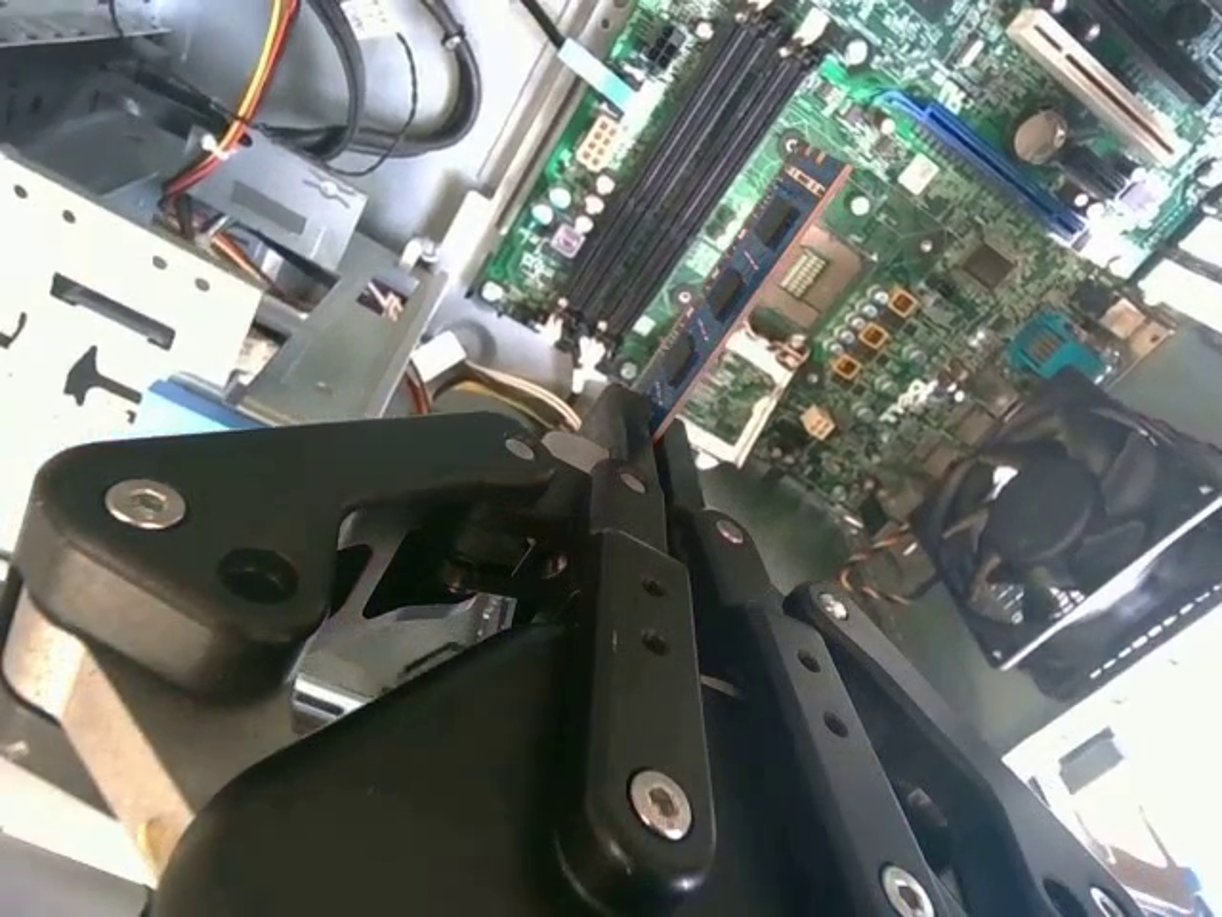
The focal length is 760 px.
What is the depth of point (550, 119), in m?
0.306
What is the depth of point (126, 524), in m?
0.067
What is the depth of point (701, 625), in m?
0.102
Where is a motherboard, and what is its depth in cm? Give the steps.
Position in the image: (850, 220)
Edges: (489, 259), (1209, 259)
Span in pixels = 1209 - 489 = 720 px
Physical span ~ 30.2 cm
Depth = focal length * physical span / span in pixels = 760 * 30.2 / 720 = 31.9 cm
